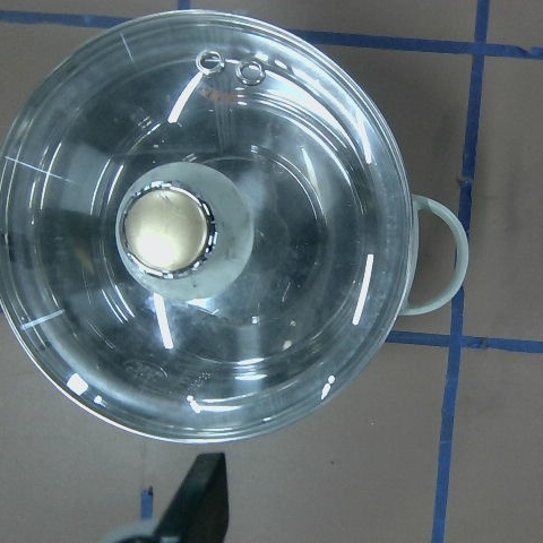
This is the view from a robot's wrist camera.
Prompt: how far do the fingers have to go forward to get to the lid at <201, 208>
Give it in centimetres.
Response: 8.8cm

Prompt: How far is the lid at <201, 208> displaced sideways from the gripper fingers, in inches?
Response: left 3.0in

